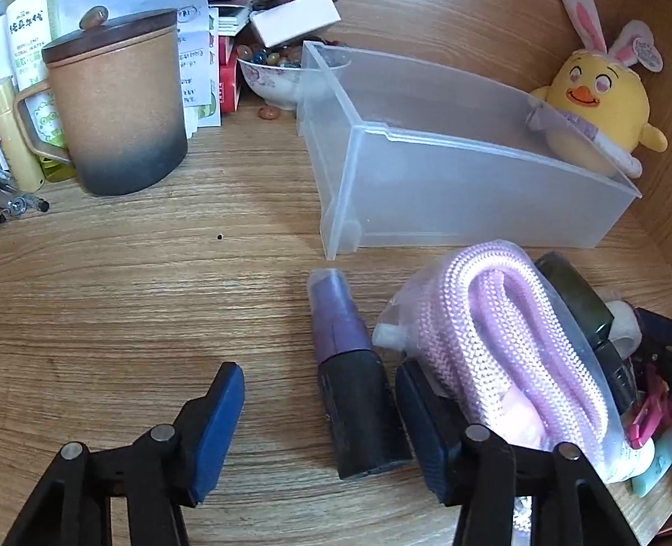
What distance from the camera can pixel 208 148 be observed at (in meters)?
0.229

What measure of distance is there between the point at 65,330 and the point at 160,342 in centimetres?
5.6

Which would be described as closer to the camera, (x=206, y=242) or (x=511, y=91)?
(x=206, y=242)

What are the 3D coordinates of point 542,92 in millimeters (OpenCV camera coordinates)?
(292, -255, 345)

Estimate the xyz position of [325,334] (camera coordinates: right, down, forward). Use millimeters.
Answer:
(-4, 23, 122)

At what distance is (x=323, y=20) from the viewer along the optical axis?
0.733 feet

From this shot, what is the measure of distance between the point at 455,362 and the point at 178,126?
0.212m

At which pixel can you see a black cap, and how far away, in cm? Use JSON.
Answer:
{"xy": [354, 395], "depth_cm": 10.2}

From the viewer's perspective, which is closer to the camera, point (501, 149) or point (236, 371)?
point (236, 371)

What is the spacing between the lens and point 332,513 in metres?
0.097

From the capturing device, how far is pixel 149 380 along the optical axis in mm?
117

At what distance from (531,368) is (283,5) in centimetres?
30.2

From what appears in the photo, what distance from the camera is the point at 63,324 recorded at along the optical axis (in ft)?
0.399

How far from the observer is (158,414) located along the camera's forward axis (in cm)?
10.9

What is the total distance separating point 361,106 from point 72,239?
249mm

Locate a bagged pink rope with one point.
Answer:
(498, 342)

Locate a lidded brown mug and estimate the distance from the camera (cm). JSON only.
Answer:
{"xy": [123, 101], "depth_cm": 13.7}

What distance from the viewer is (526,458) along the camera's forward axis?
0.064 m

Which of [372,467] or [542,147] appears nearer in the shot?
[372,467]

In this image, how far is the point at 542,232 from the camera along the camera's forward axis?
0.657 feet
